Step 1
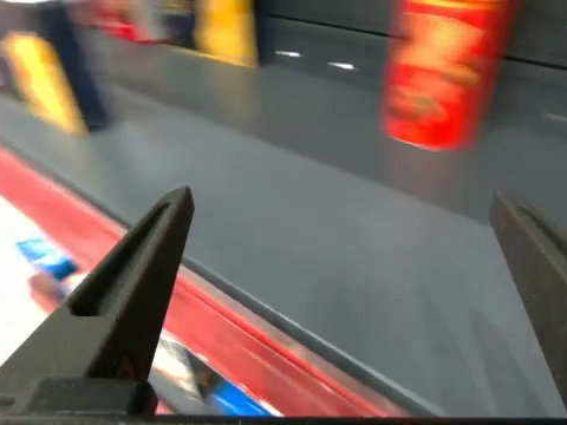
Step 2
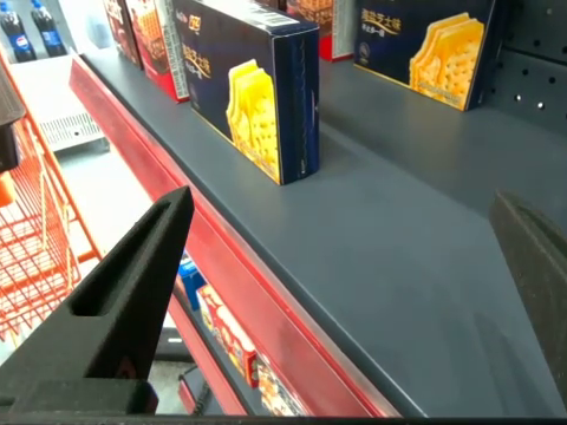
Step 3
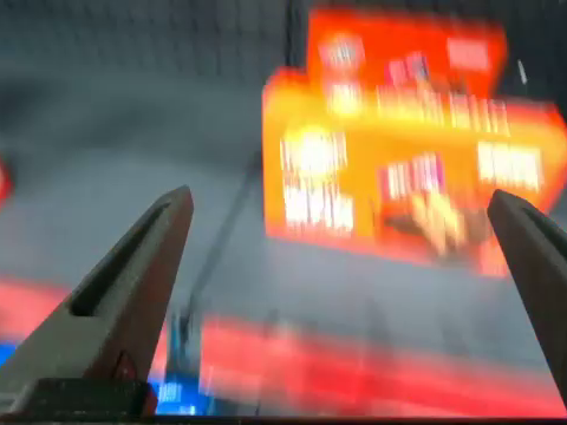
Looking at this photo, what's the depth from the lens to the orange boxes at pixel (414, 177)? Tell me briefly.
Its depth is about 24.7 cm.
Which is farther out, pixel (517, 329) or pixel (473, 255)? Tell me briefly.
My answer is pixel (473, 255).
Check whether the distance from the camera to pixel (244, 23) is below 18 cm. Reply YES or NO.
NO
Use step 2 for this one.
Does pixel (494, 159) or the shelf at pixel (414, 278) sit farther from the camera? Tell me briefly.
Pixel (494, 159) is further away.
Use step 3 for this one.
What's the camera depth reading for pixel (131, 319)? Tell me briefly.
Looks like 8.2 cm.
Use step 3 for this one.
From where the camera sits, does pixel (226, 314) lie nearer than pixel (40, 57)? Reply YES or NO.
YES
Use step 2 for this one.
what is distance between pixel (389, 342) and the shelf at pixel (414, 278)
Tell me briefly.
It comes to 4.7 cm.
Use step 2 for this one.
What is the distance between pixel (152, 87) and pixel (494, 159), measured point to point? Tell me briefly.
Approximately 35.4 cm.
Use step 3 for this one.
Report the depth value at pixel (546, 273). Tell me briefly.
That's 8.7 cm.
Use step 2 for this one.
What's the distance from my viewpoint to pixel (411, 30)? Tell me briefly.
Depth: 39.2 cm.
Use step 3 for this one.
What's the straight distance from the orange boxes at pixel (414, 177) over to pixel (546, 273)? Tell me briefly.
~16.5 cm
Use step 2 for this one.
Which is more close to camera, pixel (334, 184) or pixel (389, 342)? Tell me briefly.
That would be pixel (389, 342).
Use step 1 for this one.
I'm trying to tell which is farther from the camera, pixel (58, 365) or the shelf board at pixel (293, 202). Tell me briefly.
That's the shelf board at pixel (293, 202).
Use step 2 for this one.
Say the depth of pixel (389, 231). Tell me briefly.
The depth is 25.4 cm.
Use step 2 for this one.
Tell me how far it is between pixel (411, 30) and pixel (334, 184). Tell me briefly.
21.7 cm
